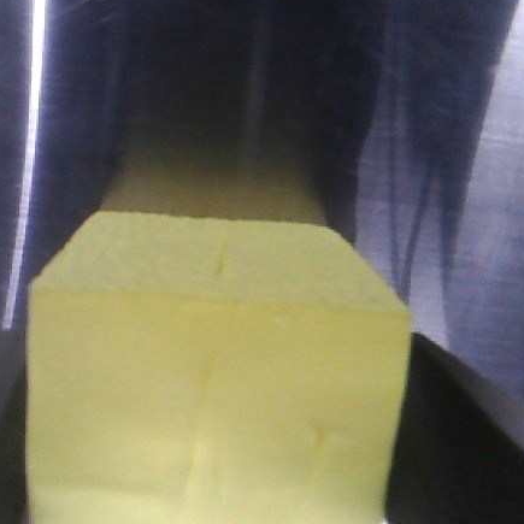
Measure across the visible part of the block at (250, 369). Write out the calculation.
Real size ≈ 4.9 cm
Edges: (29, 367), (405, 372)
Size in pixels = √((405 − 29)² + (372 − 367)²) = 376 px
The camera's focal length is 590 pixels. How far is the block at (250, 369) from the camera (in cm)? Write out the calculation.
Depth = focal length × real size ÷ size in pixels = 590 × 4.9 ÷ 376 = 7.7 cm
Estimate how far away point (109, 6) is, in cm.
12.2
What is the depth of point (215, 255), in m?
0.093
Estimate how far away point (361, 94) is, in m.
0.128
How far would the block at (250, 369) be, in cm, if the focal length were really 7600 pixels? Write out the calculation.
Depth = focal length × real size ÷ size in pixels = 7600 × 4.9 ÷ 376 = 99.0 cm
